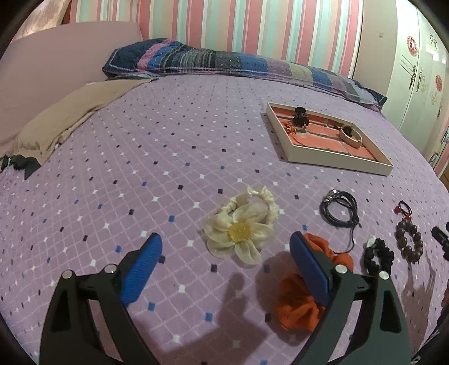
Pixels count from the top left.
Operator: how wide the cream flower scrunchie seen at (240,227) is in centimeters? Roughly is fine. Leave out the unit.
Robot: 6
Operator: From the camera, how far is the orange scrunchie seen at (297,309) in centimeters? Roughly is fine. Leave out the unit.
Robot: 10
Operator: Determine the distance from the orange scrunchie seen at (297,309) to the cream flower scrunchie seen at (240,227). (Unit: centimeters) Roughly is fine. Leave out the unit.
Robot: 10
